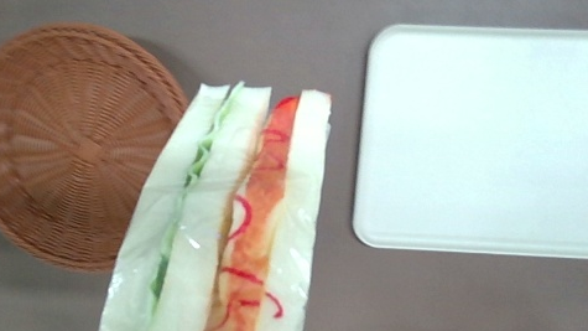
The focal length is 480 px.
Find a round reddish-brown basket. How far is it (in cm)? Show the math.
Pixel: (71, 115)
Edges: (11, 239), (108, 30)
Size in the image = sqrt((108 - 11)^2 + (239 - 30)^2) = 230 px
Actual size ≈ 28.4 cm
Distance from the camera = focal length * actual size / size in the image = 480 * 28.4 / 230 = 59.3 cm
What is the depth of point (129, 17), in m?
0.57
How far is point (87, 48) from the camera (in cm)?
54.9
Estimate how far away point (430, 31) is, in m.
0.55
